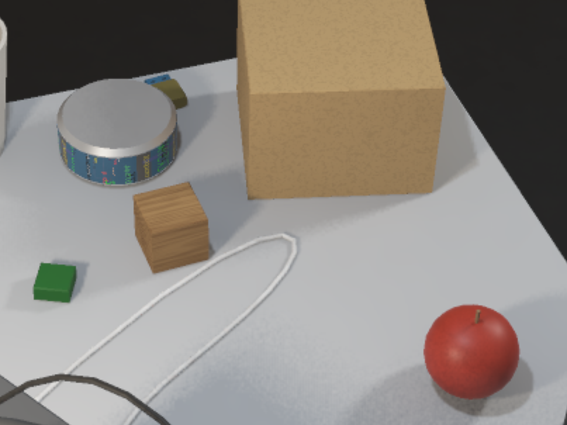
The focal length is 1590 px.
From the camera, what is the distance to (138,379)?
3.295ft

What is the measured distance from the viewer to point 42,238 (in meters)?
1.091

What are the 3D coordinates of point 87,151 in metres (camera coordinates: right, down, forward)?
(-0.136, -0.042, 1.109)

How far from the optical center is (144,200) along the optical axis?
1.064 metres

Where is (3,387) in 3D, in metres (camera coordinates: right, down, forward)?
(-0.143, 0.089, 0.816)

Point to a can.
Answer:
[117, 131]

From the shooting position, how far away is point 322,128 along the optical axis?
1.084 metres

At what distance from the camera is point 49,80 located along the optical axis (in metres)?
2.314

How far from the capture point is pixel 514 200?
1133 mm

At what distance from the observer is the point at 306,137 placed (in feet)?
3.569

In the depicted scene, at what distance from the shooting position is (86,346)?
1022mm
